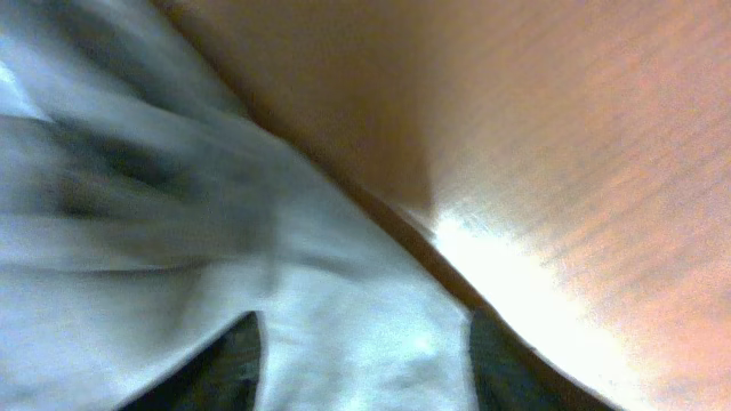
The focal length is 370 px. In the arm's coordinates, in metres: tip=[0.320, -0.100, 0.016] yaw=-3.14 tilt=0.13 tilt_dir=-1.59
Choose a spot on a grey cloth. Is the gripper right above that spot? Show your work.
Grey cloth: at (178, 227)
Where the gripper would land: (361, 282)
Error right in the picture: about -0.059 m
Error up in the picture: about 0.019 m
Picture right, in the arm's axes = (cos(yaw), sin(yaw)) = (cos(-3.14), sin(-3.14)) = (-1.000, -0.002)
Picture up, in the arm's axes = (-sin(yaw), cos(yaw)) = (0.002, -1.000)
Move = error right * picture right + error up * picture up = -0.059 * (-1.000, -0.002) + 0.019 * (0.002, -1.000) = (0.059, -0.019) m
Target = tip + move = (0.320, -0.100) + (0.059, -0.019) = (0.379, -0.119) m
Distance to move = sqrt(0.059^2 + (-0.019)^2) = 0.062 m
Lined up (within 0.02 m)? 0.062 >= 0.02, so no
